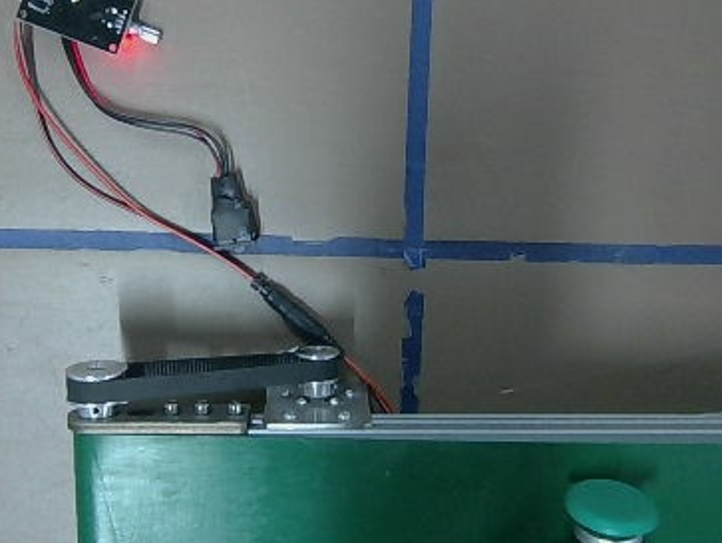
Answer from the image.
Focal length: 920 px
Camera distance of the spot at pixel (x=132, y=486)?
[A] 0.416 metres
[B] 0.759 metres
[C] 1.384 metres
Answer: A
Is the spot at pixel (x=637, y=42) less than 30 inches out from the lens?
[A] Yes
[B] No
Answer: A
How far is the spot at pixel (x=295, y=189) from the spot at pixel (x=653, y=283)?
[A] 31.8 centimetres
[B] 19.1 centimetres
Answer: B
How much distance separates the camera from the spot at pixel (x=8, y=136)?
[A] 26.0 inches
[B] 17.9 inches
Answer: B
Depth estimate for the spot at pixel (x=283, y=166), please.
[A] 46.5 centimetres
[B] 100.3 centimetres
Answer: A
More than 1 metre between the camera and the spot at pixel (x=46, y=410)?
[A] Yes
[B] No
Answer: B
